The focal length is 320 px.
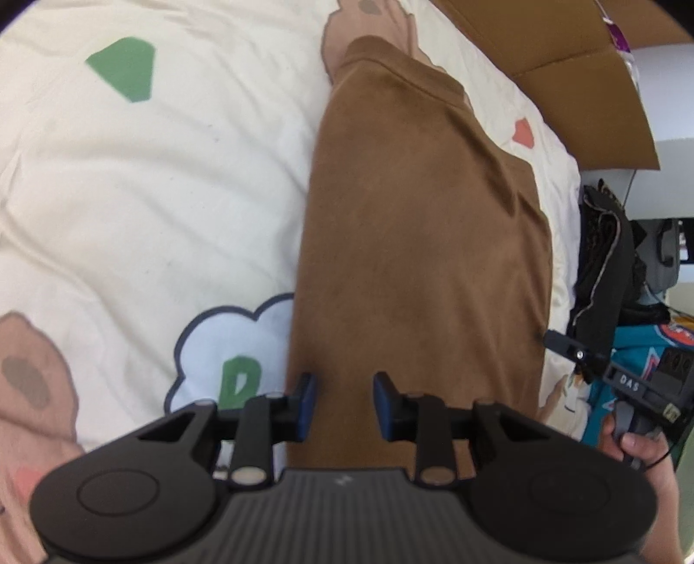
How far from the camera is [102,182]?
0.371 ft

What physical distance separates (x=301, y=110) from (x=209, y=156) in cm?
6.6

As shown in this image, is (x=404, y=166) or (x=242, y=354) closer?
(x=242, y=354)

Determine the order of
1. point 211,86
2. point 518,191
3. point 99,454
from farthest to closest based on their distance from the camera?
1. point 518,191
2. point 211,86
3. point 99,454

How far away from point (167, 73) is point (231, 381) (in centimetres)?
17.2

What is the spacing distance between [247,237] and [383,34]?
219mm

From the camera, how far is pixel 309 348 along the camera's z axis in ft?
0.495

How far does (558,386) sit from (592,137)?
0.385 m

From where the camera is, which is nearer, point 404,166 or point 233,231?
point 233,231

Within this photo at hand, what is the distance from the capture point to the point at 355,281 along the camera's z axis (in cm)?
16.5

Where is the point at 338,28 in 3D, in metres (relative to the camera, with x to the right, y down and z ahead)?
(-0.005, -0.211, 0.178)

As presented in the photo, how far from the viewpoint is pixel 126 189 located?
120 mm

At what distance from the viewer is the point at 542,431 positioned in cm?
7.0

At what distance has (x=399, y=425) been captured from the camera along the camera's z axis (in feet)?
0.302

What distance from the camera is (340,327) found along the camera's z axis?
15.7 cm

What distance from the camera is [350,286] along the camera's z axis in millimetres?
163

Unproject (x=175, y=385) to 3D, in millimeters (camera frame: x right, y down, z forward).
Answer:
(-81, 39, 134)

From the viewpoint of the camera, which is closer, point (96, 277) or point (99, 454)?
point (99, 454)

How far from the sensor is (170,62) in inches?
4.78

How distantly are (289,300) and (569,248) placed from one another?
44.9 cm

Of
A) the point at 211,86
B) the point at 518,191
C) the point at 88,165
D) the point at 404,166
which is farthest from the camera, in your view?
the point at 518,191

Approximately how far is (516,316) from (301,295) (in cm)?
21.0

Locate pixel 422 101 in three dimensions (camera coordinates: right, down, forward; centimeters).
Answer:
(5.5, -14.1, 18.6)
